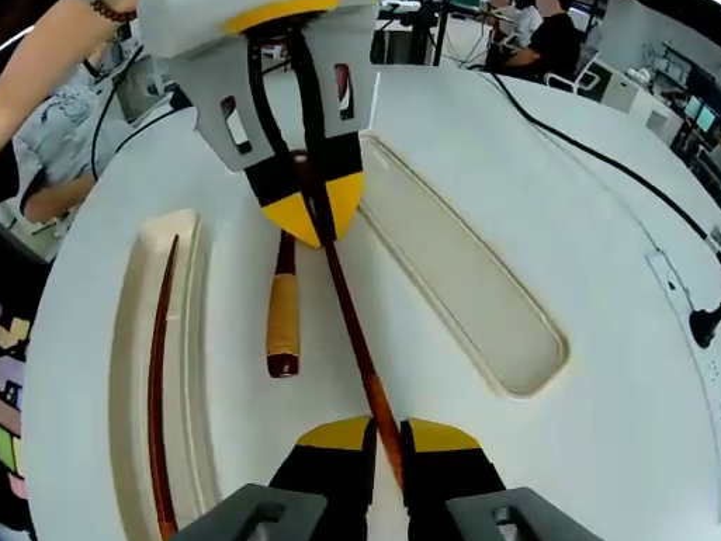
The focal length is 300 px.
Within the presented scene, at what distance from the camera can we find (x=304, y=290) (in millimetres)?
158

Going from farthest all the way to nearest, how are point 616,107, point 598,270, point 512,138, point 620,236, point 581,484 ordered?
point 616,107 → point 512,138 → point 620,236 → point 598,270 → point 581,484

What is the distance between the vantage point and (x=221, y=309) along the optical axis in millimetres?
151

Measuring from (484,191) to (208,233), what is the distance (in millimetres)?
202

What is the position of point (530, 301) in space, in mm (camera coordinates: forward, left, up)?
(150, -97, -17)

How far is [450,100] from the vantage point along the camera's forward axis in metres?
0.317

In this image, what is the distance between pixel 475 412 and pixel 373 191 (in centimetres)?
15.4

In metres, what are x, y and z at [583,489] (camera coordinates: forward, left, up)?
(0.085, -0.109, -0.110)

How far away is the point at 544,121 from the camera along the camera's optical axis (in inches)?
12.23

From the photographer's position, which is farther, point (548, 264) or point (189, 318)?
point (548, 264)

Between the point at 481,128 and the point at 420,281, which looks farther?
the point at 481,128

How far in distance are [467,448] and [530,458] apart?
0.064 m

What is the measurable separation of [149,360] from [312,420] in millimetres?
100

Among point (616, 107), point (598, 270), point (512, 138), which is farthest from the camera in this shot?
point (616, 107)

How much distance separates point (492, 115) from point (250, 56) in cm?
30.7

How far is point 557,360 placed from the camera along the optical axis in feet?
0.421

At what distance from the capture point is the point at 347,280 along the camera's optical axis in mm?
160

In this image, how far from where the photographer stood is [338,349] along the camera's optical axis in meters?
0.138

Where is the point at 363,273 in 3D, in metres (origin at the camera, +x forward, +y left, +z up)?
(0.164, -0.002, -0.002)

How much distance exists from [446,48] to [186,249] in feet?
5.888

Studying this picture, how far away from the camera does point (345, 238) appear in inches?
7.02

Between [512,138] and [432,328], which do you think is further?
[512,138]

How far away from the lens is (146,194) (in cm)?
21.9
